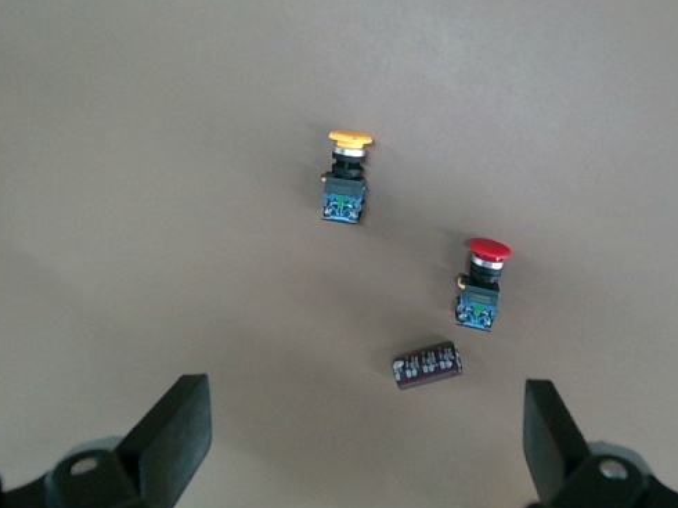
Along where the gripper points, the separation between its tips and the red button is 0.310 m.
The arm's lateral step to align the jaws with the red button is 0.088 m right.
